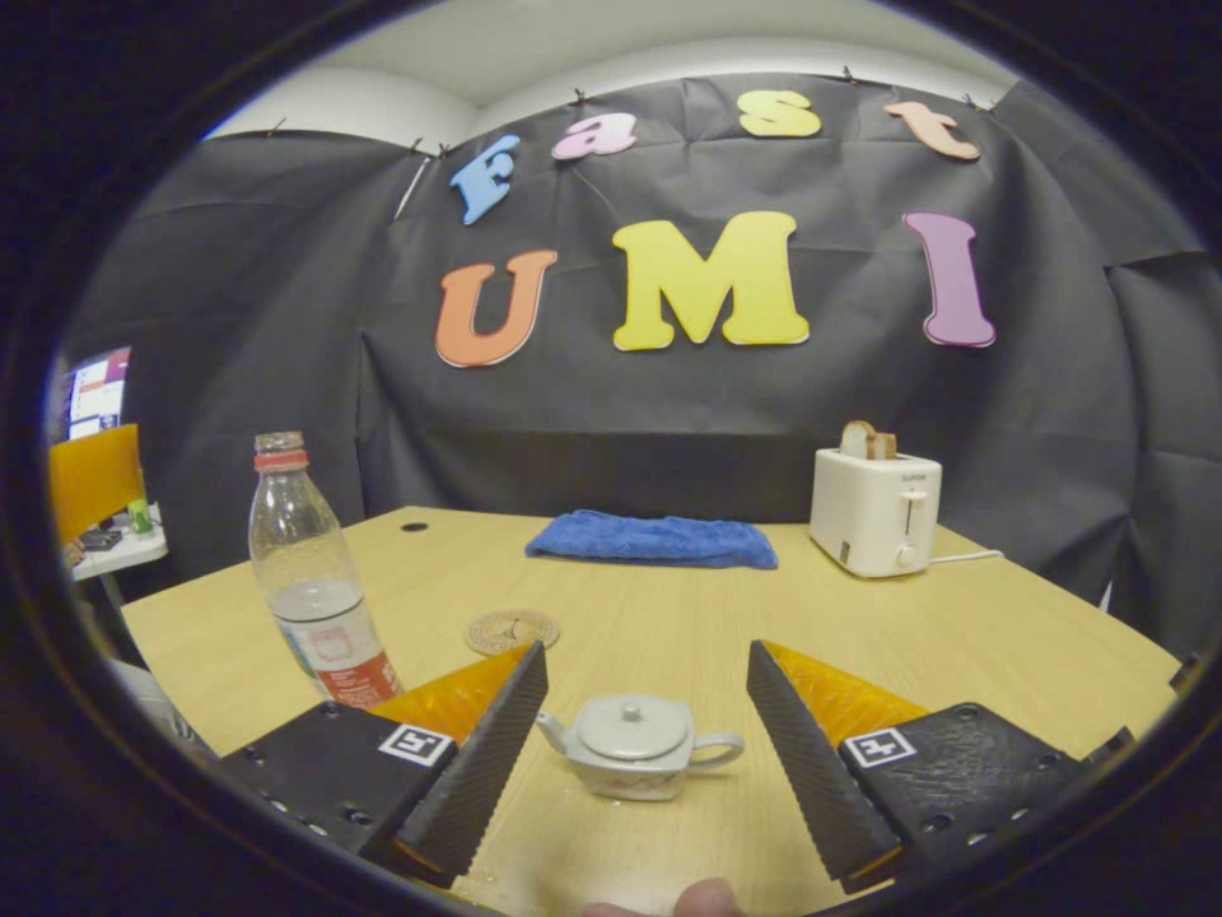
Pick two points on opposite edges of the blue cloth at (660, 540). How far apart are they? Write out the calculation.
True size ≈ 35.9 cm
Edge pixels: (542, 532), (772, 548)
Size in pixels = √((772 - 542)² + (548 - 532)²) = 231 px
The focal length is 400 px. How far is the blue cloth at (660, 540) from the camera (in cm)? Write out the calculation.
Depth = focal length · true size / size in pixels = 400 · 35.9 / 231 = 62.2 cm
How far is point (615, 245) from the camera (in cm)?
72.0
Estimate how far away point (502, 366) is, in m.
0.791
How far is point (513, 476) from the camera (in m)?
0.809
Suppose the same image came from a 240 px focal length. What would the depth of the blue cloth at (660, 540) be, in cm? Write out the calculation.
Depth = focal length · true size / size in pixels = 240 · 35.9 / 231 = 37.3 cm
